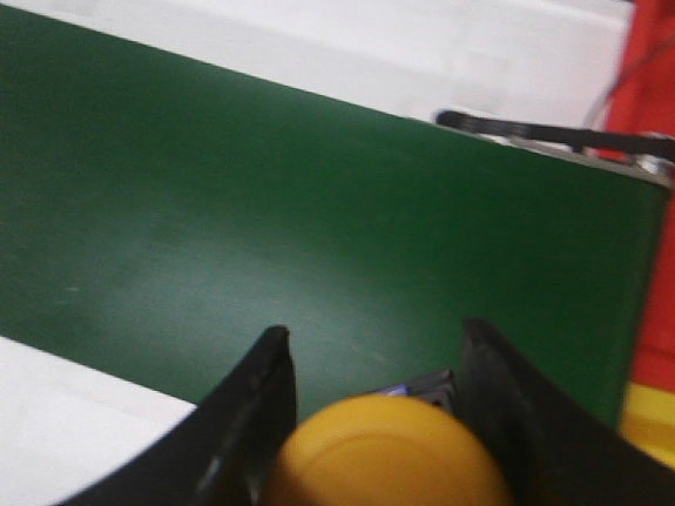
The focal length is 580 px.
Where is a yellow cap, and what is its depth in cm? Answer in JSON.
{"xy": [373, 450], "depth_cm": 8.4}
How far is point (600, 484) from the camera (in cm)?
6.2
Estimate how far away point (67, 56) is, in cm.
28.8
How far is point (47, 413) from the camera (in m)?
0.297
